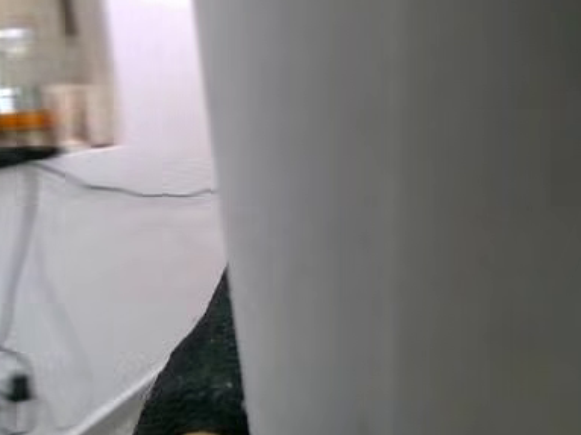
Camera-to-spot at pixel (399, 141) range? Reply in plain English.
Answer:
It's 3.9cm away.
Could you estimate how far the spot at pixel (413, 317) is from the camera? Reply in plain English.
Answer:
About 4.3cm.
Say the depth of the spot at pixel (423, 238). Reply in plain English.
Answer:
Approximately 4.1cm.
